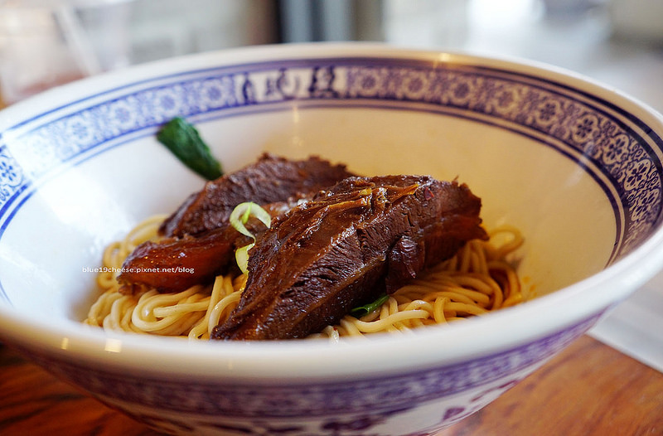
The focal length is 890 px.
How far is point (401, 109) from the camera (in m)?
0.307
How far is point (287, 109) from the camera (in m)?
0.317
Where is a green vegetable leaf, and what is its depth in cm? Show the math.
Pixel: (190, 147)
Edge pixels: (166, 124), (218, 177)
Apparent span = √((218 − 166)² + (177 − 124)²) = 74 px
Real span ≈ 2.6 cm
Depth = focal length × real span ÷ apparent span = 890 × 2.6 ÷ 74 = 31.3 cm
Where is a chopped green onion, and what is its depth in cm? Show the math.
Pixel: (240, 227)
Edge pixels: (242, 272), (251, 201)
Apparent span = √((251 − 242)² + (272 − 201)²) = 72 px
Real span ≈ 2.1 cm
Depth = focal length × real span ÷ apparent span = 890 × 2.1 ÷ 72 = 26.0 cm
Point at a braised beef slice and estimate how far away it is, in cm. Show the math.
Pixel: (348, 253)
Edge pixels: (211, 335), (467, 191)
Apparent span = √((467 − 211)² + (335 − 191)²) = 294 px
Real span ≈ 7.8 cm
Depth = focal length × real span ÷ apparent span = 890 × 7.8 ÷ 294 = 23.6 cm
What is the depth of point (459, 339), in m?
0.172
